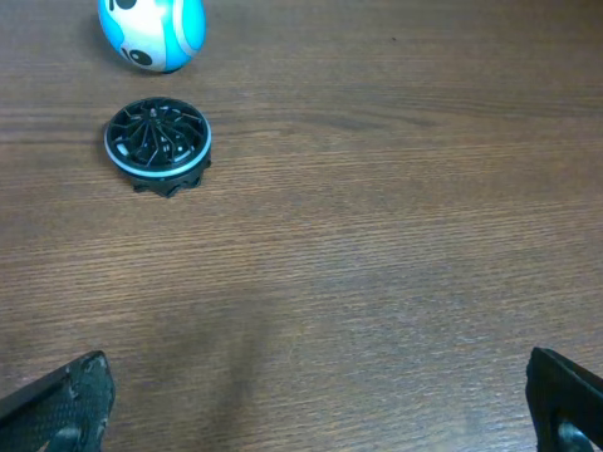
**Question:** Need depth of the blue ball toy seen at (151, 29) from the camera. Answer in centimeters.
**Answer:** 23 centimeters.

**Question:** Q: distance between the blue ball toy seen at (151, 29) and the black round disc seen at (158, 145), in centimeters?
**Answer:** 7 centimeters.

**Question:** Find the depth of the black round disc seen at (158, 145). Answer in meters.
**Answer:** 0.21 meters.

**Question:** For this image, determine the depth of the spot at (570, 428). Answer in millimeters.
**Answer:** 77 millimeters.

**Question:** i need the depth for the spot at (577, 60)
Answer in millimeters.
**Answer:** 344 millimeters.

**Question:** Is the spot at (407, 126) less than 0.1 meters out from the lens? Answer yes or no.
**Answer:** No.

